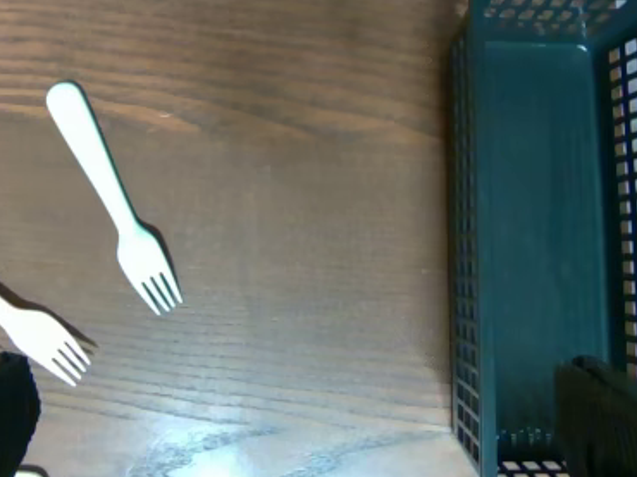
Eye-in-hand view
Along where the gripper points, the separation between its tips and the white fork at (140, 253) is 22.0 cm.
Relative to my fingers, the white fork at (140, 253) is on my left.
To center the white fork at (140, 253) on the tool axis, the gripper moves 9.1 cm to the left and 11.7 cm down.
